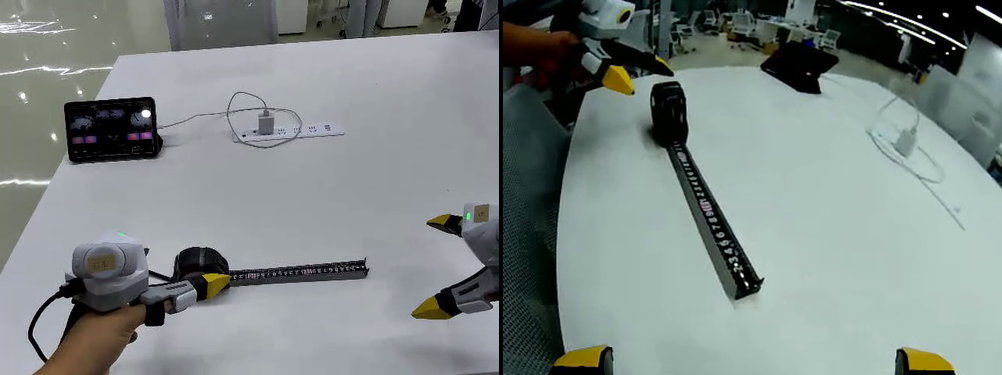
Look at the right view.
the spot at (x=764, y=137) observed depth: 38.0 centimeters
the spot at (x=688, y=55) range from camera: 335.2 centimeters
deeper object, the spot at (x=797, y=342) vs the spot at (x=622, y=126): The spot at (x=622, y=126)
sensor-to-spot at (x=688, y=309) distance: 18.2 centimeters
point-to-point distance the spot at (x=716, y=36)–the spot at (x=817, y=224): 519.3 centimeters
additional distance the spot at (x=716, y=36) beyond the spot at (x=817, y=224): 404.4 centimeters
